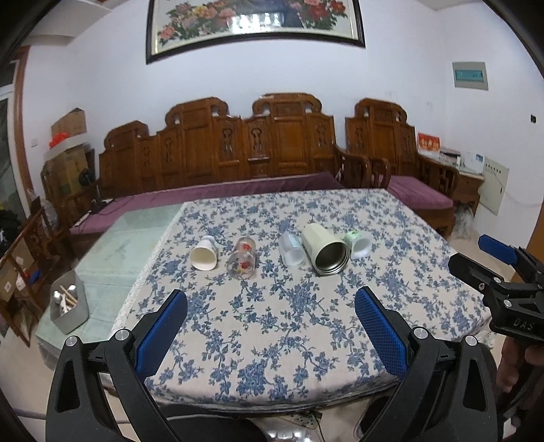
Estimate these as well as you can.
Need the camera-distance difference: the carved wooden sofa @ column 238, row 153 minus the white paper cup @ column 203, row 257. (in m)
=> I'd say 0.97 m.
Which would the camera see as farther away: the floral tablecloth @ column 272, row 323 or the small green-and-white cup @ column 358, row 243?
=> the small green-and-white cup
Tell which is farther away: the surface at column 120, row 209 or the surface at column 134, row 190.
=> the surface at column 134, row 190
Find the distance between the surface at column 185, row 126 and the camera. (in m)
=> It's about 1.39 m away.
What's the length of the vector from the small green-and-white cup @ column 358, row 243 to the surface at column 185, row 126 in m?
=> I get 1.51 m.
When you look at this picture and think about how far things are from the camera, which would you say is nearer, the surface at column 293, row 120 or the surface at column 430, row 211?
=> That would be the surface at column 430, row 211.
Is the separation between the surface at column 342, row 392 and the camera under 0.6 m? Write 1 for yes and 0 for no.
=> 1
